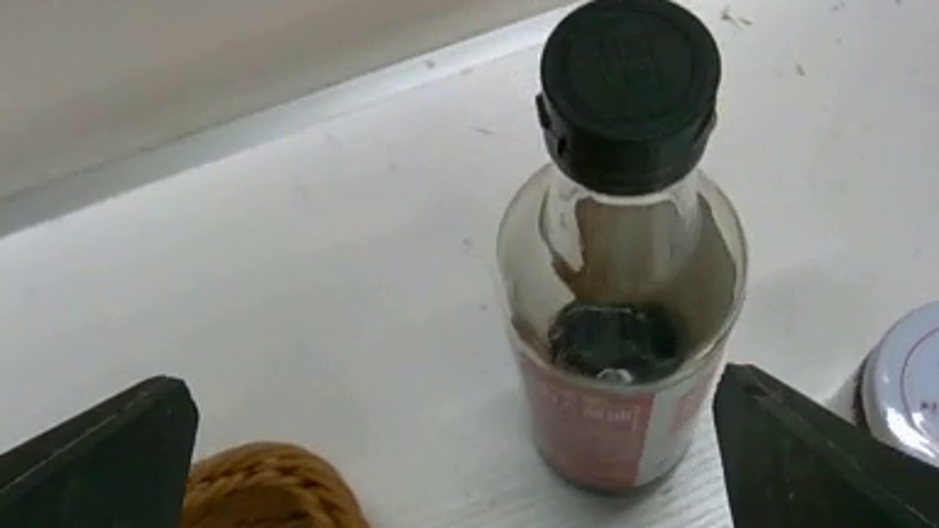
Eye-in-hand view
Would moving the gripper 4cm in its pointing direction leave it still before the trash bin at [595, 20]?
I can't spot any trash bin.
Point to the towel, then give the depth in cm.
I can't see the towel here.
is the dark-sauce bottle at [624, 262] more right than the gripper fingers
Yes
